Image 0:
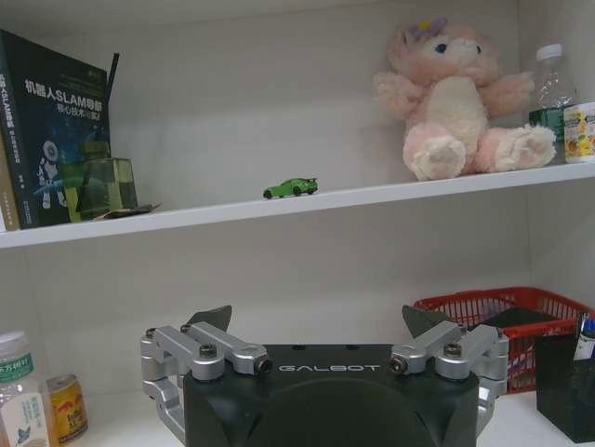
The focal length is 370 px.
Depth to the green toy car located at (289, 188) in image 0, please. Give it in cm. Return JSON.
{"result_cm": 50.7}
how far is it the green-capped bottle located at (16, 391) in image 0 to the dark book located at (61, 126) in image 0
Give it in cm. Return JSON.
{"result_cm": 38.1}
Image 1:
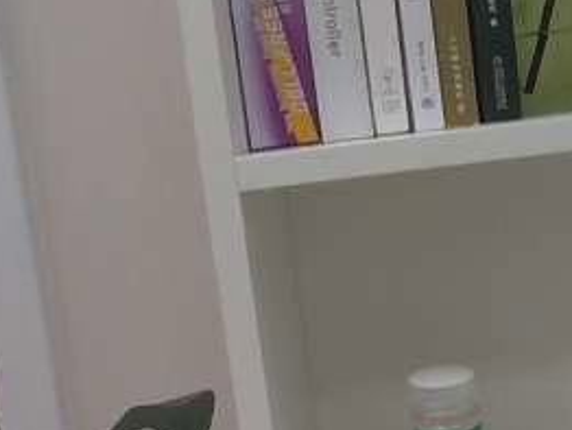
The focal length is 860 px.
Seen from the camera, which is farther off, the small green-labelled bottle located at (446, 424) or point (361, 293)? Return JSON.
{"result": "point (361, 293)"}
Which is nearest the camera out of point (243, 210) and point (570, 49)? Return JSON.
{"result": "point (243, 210)"}
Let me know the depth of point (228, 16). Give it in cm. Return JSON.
{"result_cm": 49.1}
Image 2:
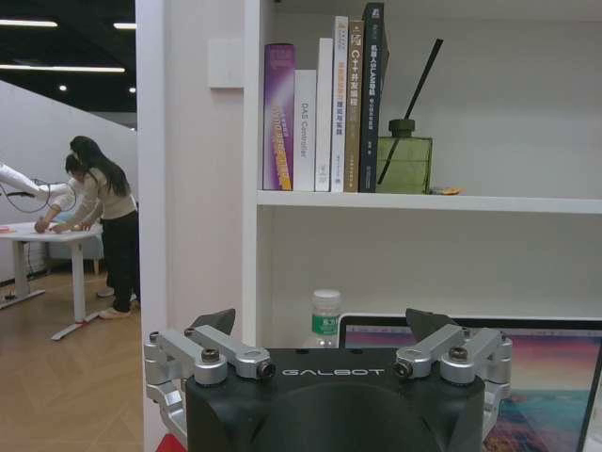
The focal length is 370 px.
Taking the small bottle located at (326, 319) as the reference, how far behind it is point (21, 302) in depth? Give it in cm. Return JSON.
{"result_cm": 289.9}
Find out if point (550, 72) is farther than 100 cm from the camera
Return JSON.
{"result": false}
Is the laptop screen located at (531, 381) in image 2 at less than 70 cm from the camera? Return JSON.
{"result": true}
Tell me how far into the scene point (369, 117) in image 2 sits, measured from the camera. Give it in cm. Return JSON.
{"result_cm": 51.3}
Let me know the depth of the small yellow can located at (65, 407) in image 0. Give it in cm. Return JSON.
{"result_cm": 57.2}
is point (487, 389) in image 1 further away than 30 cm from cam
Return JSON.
{"result": true}
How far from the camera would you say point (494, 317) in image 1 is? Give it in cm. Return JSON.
{"result_cm": 68.9}
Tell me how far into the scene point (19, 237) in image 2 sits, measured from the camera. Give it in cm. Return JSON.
{"result_cm": 272.4}
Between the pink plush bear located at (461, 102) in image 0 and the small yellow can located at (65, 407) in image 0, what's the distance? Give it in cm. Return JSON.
{"result_cm": 77.6}
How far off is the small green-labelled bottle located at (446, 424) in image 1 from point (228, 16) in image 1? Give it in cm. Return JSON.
{"result_cm": 26.4}
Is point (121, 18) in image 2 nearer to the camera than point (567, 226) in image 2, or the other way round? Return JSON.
{"result": "point (567, 226) in image 2"}
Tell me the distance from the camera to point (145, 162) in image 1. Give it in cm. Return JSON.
{"result_cm": 71.0}
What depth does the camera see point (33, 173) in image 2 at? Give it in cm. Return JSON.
{"result_cm": 390.4}
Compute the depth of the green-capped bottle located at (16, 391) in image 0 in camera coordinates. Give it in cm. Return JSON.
{"result_cm": 48.7}
